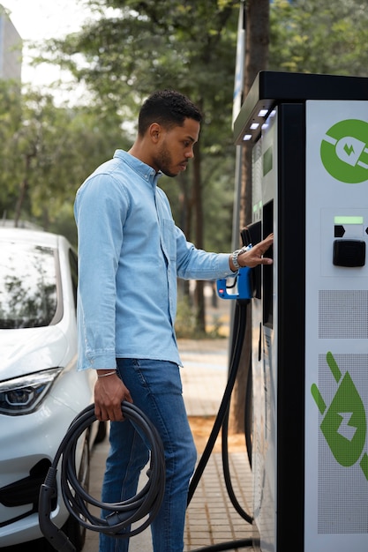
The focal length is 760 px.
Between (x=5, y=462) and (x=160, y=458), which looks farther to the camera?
(x=5, y=462)

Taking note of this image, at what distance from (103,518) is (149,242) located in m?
1.10

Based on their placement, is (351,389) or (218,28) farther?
(218,28)

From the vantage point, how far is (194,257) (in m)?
3.28

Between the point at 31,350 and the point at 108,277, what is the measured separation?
1005 mm

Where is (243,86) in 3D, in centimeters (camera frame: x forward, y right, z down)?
(651, 51, -163)

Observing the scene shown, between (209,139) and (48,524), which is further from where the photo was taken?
(209,139)

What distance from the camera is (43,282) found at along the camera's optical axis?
430 centimetres

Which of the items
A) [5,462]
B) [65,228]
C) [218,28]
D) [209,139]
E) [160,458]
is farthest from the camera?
[65,228]

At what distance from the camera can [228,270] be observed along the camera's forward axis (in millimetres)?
3234

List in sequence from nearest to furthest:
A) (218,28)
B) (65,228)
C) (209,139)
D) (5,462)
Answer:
1. (5,462)
2. (218,28)
3. (209,139)
4. (65,228)

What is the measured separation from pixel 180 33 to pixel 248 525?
724 centimetres

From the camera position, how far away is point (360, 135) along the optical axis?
275cm

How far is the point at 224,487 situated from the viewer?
16.0 ft

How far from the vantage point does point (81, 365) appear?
271 centimetres

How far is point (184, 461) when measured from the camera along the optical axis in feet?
8.95

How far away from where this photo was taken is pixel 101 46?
1105cm

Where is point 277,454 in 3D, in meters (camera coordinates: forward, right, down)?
(2.80, 0.35, 0.66)

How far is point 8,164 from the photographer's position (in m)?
20.6

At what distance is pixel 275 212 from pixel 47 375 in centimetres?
129

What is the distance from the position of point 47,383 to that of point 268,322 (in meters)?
1.03

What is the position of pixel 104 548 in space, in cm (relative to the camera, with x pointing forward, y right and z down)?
(295, -31, 106)

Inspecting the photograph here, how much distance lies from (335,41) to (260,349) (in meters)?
9.89
